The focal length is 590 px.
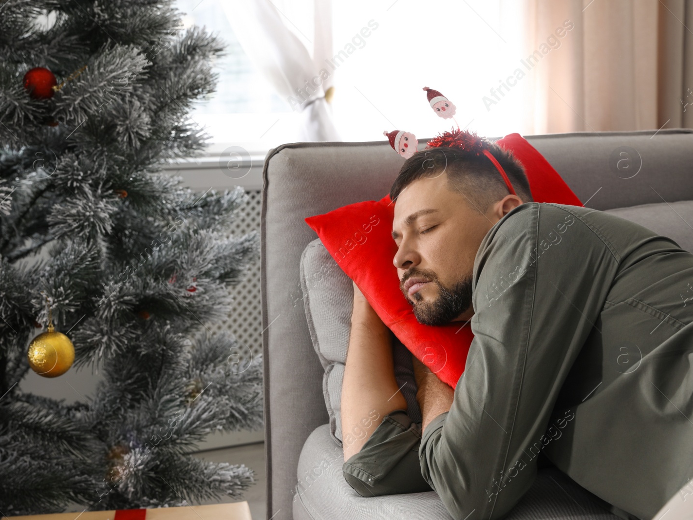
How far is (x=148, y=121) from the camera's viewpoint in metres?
1.22

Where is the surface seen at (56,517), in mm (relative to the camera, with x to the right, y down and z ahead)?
(-540, 479, 1085)

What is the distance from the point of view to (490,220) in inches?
38.4

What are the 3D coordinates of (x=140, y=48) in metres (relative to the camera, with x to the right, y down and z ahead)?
(-0.44, -0.45, 1.25)

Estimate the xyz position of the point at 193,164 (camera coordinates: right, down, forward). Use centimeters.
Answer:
(-51, -32, 197)

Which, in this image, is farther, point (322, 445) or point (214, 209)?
point (214, 209)

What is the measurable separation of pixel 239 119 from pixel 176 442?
1.28m

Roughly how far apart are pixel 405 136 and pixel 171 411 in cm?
78

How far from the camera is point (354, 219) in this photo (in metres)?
1.09

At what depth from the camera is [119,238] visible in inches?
51.7

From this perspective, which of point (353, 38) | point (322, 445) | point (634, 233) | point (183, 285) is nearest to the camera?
point (634, 233)

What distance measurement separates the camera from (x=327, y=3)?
1.94 meters

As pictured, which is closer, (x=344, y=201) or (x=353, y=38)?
(x=344, y=201)

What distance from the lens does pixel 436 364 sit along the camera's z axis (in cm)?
93

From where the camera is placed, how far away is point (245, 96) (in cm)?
219

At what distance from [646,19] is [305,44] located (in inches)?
50.7

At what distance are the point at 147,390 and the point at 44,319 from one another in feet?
1.02

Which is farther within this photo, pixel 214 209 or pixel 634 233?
pixel 214 209

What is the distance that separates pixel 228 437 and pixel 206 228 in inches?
41.2

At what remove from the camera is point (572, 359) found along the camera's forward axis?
0.73 metres

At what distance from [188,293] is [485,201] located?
0.67 m

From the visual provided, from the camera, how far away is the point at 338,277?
1112mm

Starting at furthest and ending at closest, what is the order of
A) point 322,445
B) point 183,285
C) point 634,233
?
point 183,285 → point 322,445 → point 634,233
